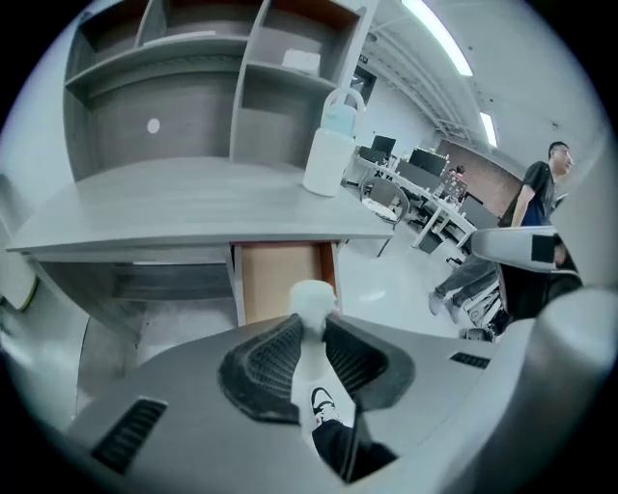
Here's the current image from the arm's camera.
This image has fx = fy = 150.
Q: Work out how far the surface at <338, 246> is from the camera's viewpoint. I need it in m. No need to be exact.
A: 0.29
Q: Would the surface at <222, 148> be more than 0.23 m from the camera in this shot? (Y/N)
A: Y.
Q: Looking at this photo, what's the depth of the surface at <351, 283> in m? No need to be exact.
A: 1.09
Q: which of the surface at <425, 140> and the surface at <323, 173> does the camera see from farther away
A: surface at <425, 140>
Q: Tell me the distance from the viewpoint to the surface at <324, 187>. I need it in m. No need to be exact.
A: 0.28
